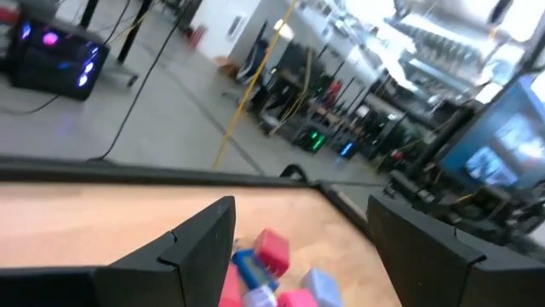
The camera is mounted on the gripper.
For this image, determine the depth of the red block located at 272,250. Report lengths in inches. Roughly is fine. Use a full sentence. The red block located at 272,250 appears at a camera distance of 15 inches.
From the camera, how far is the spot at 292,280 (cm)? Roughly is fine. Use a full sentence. The spot at 292,280 has a depth from the camera of 40 centimeters.
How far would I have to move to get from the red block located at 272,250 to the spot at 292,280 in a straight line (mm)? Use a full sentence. The spot at 292,280 lies at a distance from the red block located at 272,250 of about 59 millimeters.
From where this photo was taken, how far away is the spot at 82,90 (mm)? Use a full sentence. The spot at 82,90 has a depth from the camera of 2150 millimeters.
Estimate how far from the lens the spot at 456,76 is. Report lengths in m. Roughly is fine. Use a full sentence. Along the camera's viewing axis, the spot at 456,76 is 4.47 meters out.
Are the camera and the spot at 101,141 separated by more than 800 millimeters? Yes
